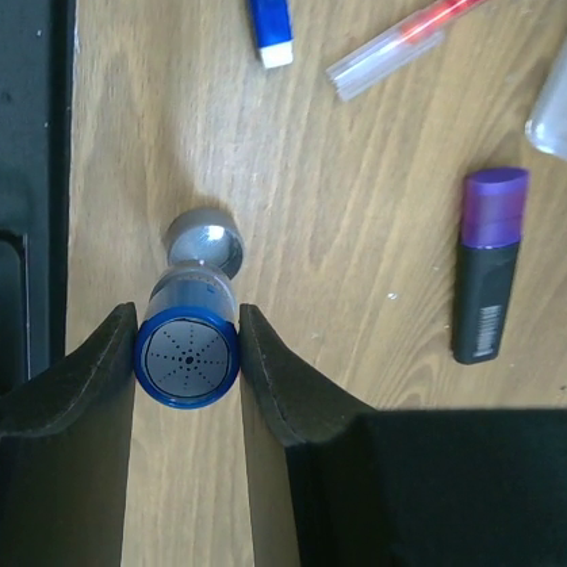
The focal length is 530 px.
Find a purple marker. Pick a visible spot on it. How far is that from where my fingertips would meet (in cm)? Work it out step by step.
Where the fingertips would meet: pixel (189, 315), depth ≈ 14.9 cm
Purple marker: pixel (494, 200), depth ≈ 22.6 cm
Forward = object depth - fingertip depth = 22.6 - 14.9 = 7.7 cm
Right of the fingertips ≈ 12.8 cm
Down from the fingertips ≈ -3.9 cm
Total distance = sqrt(forward^2 + right^2 + down^2) = sqrt(7.7^2 + 12.8^2 + (-3.9)^2) = 15.4 cm
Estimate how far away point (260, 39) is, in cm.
18.9
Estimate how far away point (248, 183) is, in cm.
22.6
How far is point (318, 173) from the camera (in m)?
0.23
